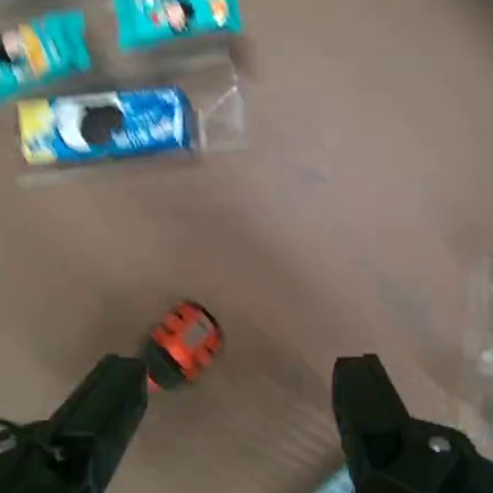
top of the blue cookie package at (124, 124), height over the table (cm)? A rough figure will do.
Its top is 9 cm up.
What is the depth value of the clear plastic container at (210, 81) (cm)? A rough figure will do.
54 cm from the camera.
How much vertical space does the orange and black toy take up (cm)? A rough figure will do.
I'd say 9 cm.
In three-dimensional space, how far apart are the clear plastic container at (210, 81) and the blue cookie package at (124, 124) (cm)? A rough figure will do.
Best guess: 13 cm.
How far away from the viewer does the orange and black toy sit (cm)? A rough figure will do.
I'd say 51 cm.
